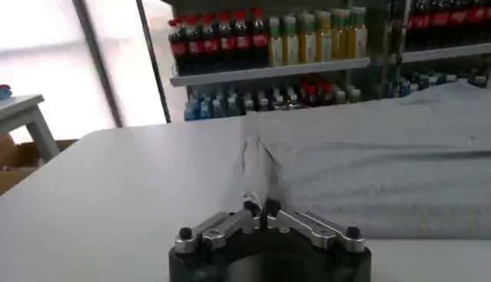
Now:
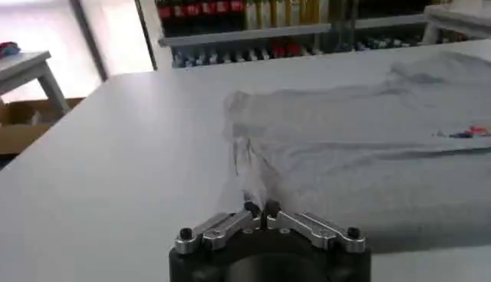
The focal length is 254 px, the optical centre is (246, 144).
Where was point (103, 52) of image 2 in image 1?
[117, 92]
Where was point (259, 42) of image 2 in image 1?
[285, 80]
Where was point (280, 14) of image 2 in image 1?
[310, 49]
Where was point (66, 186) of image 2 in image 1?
out of view
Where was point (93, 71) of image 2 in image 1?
[106, 111]
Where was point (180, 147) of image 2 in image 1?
out of view
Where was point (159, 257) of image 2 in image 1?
out of view
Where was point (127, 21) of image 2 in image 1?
[143, 60]
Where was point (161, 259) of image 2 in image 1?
out of view
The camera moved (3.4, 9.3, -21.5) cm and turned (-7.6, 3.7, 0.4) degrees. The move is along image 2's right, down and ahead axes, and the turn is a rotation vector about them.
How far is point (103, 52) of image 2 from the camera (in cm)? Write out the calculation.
In image 1: (117, 92)
Lens distortion: small
Corrected for the turn = (117, 92) rotated by (7.6, -3.7, -0.4) degrees = (90, 54)
Parallax in x = 90 - 103 = -13 px
Pixels from centre = 90 - 246 = -156 px
Depth = (focal length * move right - pixels from centre * move ahead) / parallax = (254 * 3.4 - (-156) * (-21.5)) / (-13) = (863.6 - 3354) / (-13) = -2490.4 / (-13) = 191.6 cm
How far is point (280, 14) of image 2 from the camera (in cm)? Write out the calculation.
In image 1: (310, 49)
Lens distortion: small
Corrected for the turn = (310, 49) rotated by (7.6, -3.7, -0.4) degrees = (295, 10)
Parallax in x = 295 - 280 = 15 px
Pixels from centre = 295 - 246 = 49 px
Depth = (focal length * move right - pixels from centre * move ahead) / parallax = (254 * 3.4 - 49 * (-21.5)) / 15 = (863.6 - (-1053.5)) / 15 = 1917.1 / 15 = 127.8 cm
